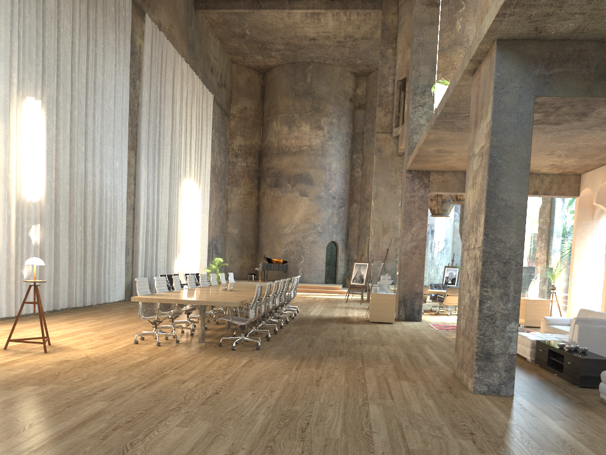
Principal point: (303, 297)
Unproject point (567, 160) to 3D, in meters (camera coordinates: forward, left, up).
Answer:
(11.28, -5.74, 2.98)

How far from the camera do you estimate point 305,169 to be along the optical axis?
26771mm

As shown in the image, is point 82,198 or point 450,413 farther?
point 82,198

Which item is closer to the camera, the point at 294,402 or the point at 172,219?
the point at 294,402

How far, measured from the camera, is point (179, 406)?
4801mm

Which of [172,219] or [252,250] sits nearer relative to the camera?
[172,219]

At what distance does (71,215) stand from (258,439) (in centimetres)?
1002

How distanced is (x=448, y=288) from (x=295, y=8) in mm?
12869

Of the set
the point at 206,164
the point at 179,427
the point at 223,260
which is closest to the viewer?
the point at 179,427

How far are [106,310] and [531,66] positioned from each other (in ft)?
35.1

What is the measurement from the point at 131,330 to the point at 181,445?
622 cm

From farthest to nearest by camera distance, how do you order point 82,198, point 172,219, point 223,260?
point 223,260
point 172,219
point 82,198

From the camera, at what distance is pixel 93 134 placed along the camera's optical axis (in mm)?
12987

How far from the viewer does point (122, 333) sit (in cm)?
918

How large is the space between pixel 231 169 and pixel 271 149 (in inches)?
93.8

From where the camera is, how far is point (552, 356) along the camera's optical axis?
7.39 metres

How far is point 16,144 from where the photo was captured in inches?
392

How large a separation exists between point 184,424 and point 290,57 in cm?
2528

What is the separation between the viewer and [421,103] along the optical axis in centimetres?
1310

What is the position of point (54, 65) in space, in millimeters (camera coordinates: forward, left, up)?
(11131, 5313, 4969)

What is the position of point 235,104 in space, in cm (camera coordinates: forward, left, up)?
(2725, 355, 1012)

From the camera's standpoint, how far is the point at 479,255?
230 inches

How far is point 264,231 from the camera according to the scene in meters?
28.1
